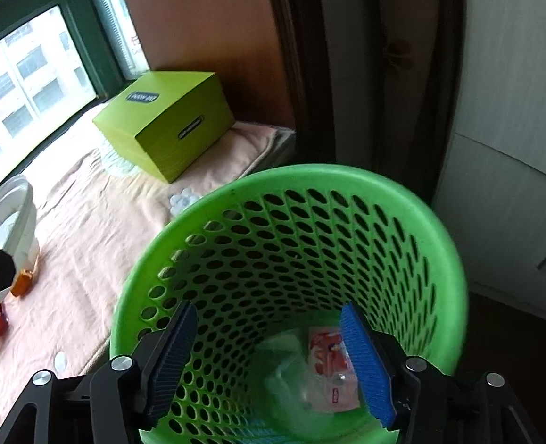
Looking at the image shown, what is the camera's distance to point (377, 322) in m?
0.337

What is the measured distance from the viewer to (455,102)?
0.416m

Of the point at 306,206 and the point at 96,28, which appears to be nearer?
the point at 306,206

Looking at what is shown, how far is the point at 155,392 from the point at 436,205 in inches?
26.72

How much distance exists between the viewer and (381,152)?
705 mm

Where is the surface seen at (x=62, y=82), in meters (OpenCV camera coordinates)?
(-0.655, -0.445, 0.652)

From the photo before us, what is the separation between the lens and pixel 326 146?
455mm

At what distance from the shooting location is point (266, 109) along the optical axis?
0.388 m

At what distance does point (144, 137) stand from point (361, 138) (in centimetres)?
45.0

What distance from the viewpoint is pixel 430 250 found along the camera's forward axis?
0.577ft

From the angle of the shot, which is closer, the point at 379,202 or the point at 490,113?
the point at 379,202

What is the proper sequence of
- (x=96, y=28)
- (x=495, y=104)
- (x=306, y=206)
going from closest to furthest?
(x=306, y=206), (x=495, y=104), (x=96, y=28)

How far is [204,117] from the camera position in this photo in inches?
14.32

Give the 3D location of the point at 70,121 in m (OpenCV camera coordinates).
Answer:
(-0.636, -0.323, 0.712)

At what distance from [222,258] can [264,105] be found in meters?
0.219

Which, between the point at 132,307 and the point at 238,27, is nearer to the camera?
the point at 132,307

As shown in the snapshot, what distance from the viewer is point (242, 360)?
13.70 inches

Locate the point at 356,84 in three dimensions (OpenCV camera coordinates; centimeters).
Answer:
(15.7, -25.9, 48.7)

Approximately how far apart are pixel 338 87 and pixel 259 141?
168 millimetres

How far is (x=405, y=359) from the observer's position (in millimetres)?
75

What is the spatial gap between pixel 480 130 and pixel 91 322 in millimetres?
641

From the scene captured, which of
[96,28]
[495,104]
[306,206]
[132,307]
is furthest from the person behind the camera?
[96,28]

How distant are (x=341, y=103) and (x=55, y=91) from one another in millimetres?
839
